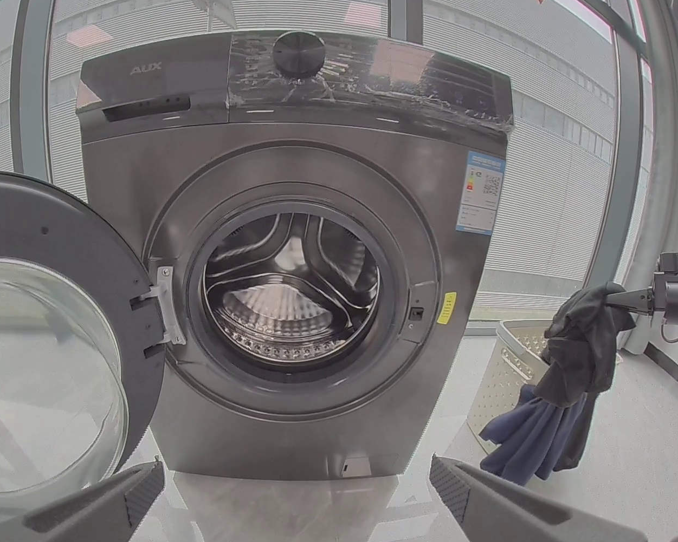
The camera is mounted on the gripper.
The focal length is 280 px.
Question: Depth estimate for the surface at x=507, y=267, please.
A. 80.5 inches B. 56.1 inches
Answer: B

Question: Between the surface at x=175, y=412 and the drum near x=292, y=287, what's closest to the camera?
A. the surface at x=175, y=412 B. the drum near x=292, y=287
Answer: A

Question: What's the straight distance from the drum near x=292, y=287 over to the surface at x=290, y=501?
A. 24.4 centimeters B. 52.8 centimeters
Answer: B

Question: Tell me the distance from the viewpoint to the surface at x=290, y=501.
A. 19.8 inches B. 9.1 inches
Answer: A

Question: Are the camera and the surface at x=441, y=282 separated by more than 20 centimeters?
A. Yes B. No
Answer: A

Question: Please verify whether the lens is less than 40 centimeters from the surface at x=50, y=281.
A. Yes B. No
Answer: A

